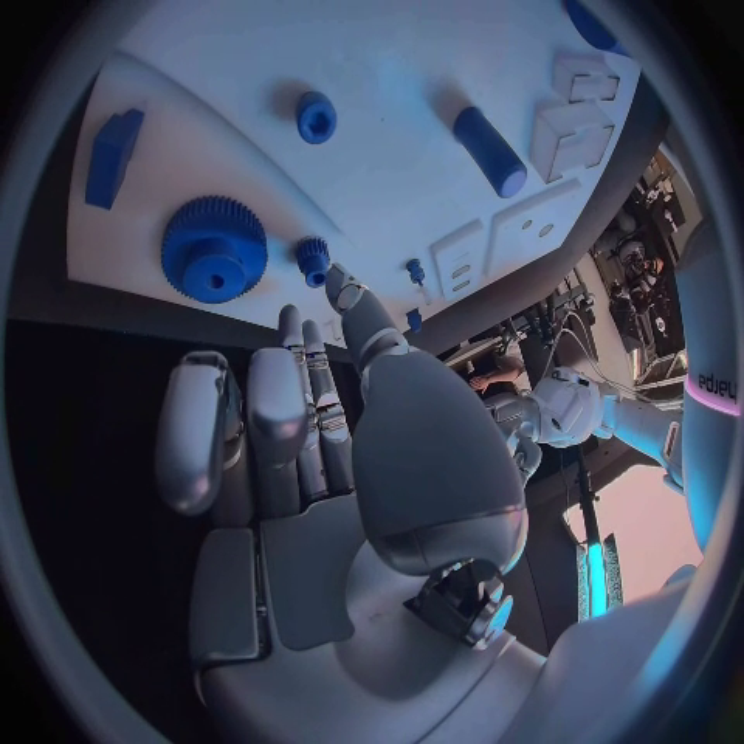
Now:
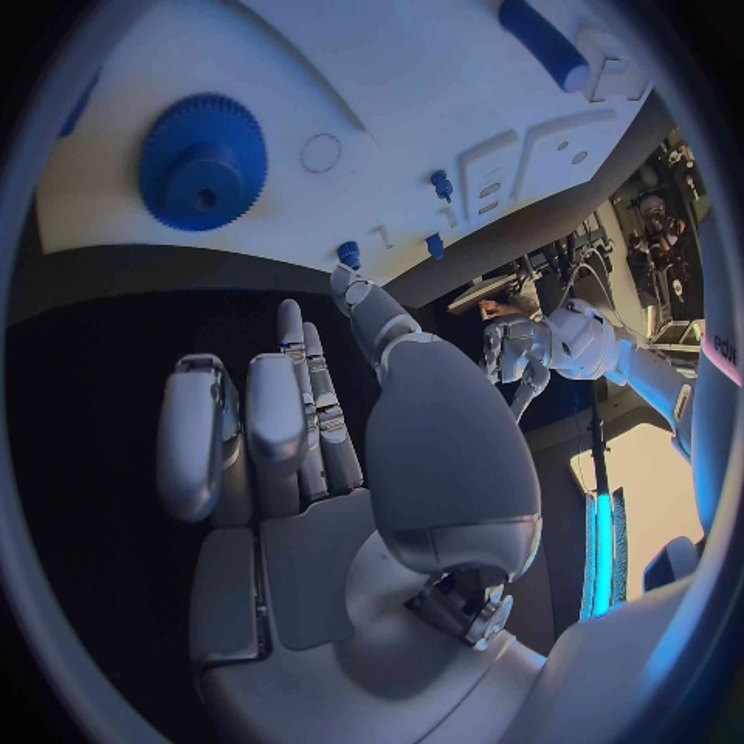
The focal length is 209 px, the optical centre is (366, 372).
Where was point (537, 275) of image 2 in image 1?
[521, 335]
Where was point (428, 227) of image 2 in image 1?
[408, 303]
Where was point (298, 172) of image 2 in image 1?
[291, 262]
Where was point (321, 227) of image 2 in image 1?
[310, 304]
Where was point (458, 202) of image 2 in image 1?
[433, 283]
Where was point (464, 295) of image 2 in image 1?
[452, 357]
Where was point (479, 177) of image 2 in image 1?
[449, 262]
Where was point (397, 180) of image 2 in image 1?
[376, 268]
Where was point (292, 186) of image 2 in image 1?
[286, 272]
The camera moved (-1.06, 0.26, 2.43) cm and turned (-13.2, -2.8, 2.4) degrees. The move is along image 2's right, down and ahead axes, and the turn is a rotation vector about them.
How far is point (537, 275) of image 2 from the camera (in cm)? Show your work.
Match in image 1: (521, 335)
Lens distortion: too large to triangulate
Depth ≈ 110.1 cm
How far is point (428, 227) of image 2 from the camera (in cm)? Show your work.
Match in image 1: (408, 303)
Lens distortion: too large to triangulate
Depth ≈ 21.5 cm
